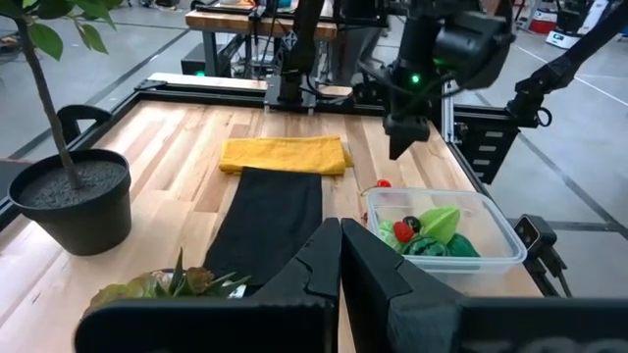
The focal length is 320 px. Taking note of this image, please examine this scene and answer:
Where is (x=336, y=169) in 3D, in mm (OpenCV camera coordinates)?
(37, -18, 585)

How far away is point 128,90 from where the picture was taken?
2767mm

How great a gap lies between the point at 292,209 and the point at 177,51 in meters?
3.88

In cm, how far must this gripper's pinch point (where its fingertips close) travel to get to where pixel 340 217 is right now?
39.6

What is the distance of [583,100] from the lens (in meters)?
3.48

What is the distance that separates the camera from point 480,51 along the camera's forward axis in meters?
0.36

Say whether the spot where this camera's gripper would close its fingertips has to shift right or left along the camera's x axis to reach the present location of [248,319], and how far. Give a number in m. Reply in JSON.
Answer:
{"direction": "left", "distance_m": 0.018}

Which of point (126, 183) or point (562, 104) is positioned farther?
point (562, 104)

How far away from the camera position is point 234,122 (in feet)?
2.37

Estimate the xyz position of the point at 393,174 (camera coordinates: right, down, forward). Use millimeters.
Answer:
(149, -10, 610)

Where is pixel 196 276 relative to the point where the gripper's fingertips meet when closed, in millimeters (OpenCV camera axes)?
(-116, 67, 171)

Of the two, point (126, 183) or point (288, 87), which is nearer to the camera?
point (126, 183)

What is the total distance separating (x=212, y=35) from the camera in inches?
65.83

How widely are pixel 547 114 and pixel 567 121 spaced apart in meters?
2.87

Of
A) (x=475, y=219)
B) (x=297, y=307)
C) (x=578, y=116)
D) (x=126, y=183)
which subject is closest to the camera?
(x=297, y=307)

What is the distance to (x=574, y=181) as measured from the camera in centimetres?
220.6

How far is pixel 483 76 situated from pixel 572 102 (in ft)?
13.24

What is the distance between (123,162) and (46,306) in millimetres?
184

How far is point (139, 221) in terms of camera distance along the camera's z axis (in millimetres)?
462

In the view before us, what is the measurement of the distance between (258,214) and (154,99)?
49.3cm

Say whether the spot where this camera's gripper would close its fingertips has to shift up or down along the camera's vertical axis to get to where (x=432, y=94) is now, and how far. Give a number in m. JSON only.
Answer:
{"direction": "up", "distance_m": 0.134}

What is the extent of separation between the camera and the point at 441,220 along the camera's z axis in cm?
39.7

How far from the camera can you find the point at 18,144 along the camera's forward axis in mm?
2023

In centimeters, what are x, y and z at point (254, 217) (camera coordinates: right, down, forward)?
(-9.2, 5.7, 47.7)

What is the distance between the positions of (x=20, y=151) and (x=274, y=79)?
206.2 centimetres

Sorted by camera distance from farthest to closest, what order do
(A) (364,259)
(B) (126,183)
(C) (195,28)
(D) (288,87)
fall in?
(C) (195,28), (D) (288,87), (B) (126,183), (A) (364,259)

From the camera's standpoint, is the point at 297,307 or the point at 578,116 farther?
the point at 578,116
